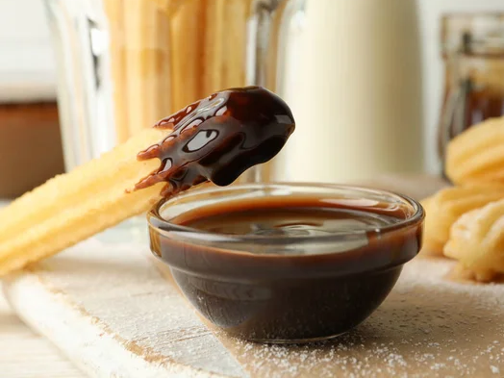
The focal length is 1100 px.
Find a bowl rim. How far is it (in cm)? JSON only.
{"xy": [271, 239], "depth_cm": 34.4}
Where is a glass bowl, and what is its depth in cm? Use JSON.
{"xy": [287, 260], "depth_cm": 34.5}
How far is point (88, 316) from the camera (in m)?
0.397
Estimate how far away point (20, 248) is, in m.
0.443
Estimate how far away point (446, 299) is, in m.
0.418
